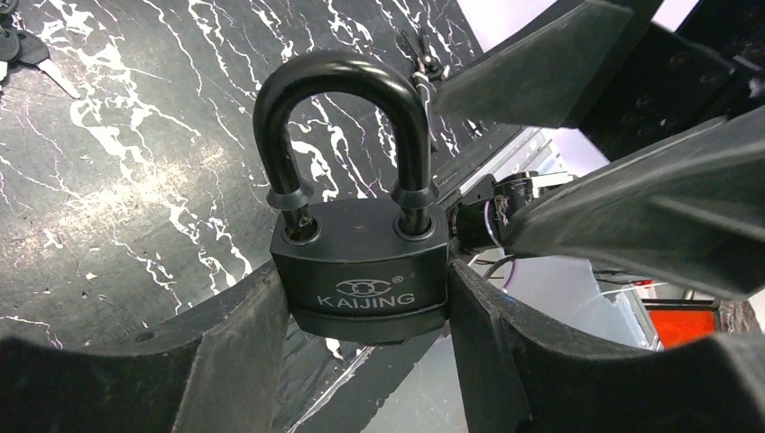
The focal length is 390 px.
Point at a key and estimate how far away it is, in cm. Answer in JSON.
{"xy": [35, 54], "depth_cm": 27.7}
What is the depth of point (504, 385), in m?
0.084
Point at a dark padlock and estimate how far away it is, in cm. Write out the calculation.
Pixel: (359, 250)
Opposite edges: (274, 208), (434, 185)
Size in the image = √((434 − 274)² + (208 − 185)²) = 162 px
Physical size ≈ 4.2 cm
Distance = focal length × physical size / size in the image = 390 × 4.2 / 162 = 10.1 cm
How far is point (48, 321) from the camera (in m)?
0.259
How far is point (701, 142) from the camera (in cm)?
9.4
